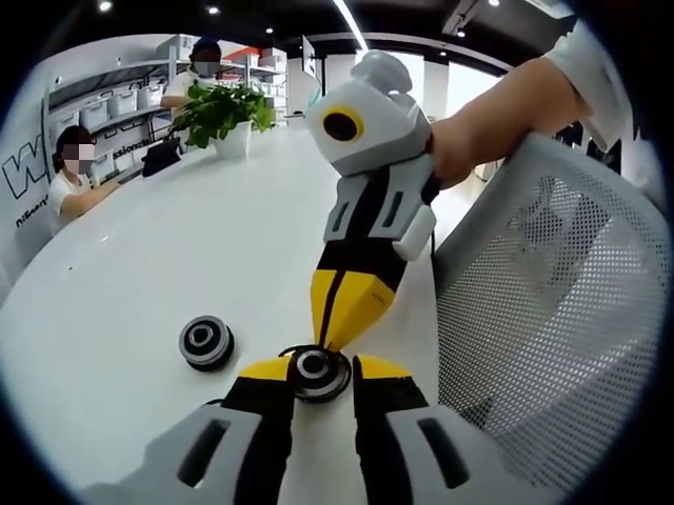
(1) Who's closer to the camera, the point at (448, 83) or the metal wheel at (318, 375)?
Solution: the metal wheel at (318, 375)
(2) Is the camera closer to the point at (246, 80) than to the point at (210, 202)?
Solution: no
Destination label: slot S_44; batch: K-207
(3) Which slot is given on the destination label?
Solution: S_44
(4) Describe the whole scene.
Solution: A fisheye view shows a white tabletop with two round black and silver parts, and yellow-tipped grippers around one of them. An arm reaches in from the right holding a grey and white device, next to a grey mesh bin. In the background are a plant, two people with blurred faces and shelves holding bins.
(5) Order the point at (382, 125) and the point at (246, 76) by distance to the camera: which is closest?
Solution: the point at (382, 125)
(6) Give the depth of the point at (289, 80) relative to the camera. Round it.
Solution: approximately 4.0 meters
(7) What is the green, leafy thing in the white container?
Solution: A potted plant
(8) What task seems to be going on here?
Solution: Grippers are being used to handle a small round black and silver part on a table.
